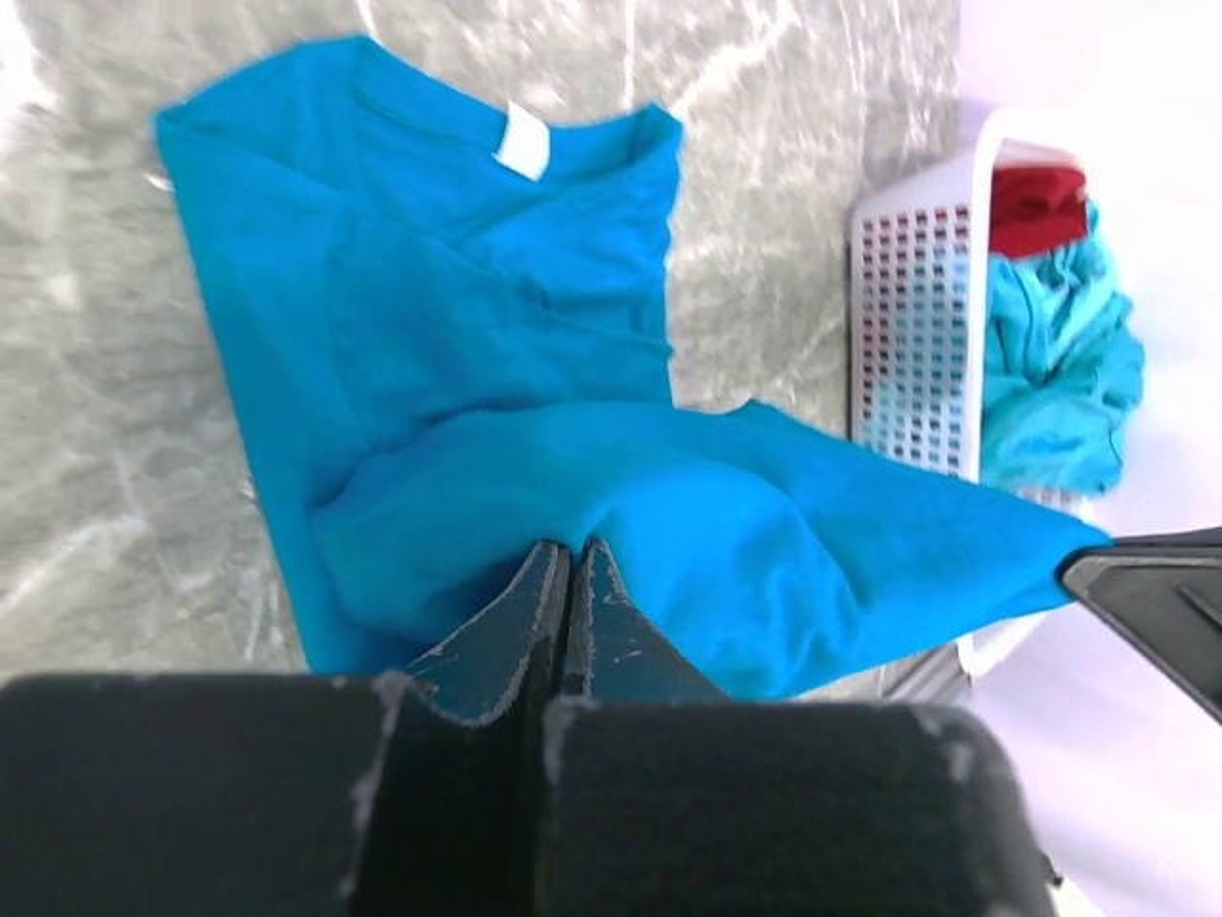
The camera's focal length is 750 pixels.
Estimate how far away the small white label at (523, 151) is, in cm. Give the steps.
Real size ≈ 2.6 cm
Endpoints: (518, 172), (533, 115)
Apparent size = √((533 - 518)² + (172 - 115)²) = 59 px
Distance from the camera = focal length · real size / apparent size = 750 · 2.6 / 59 = 33.1 cm
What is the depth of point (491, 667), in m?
0.082
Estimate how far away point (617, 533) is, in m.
0.150
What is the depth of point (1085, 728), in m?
0.695
